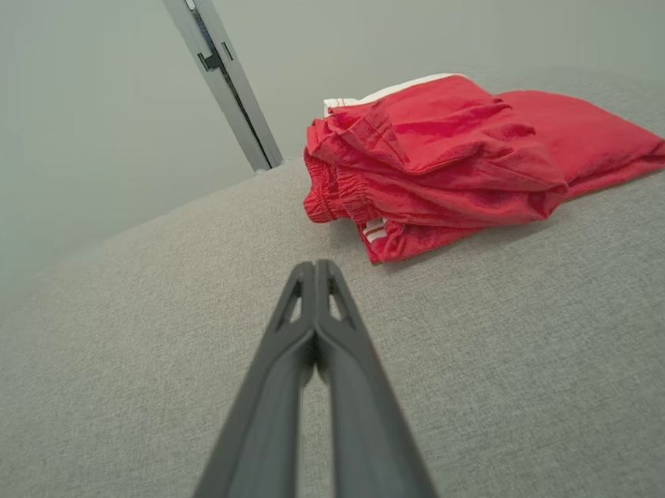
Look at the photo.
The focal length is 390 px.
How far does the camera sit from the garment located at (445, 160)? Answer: 23.3 cm
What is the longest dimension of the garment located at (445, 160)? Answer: 23.1 cm
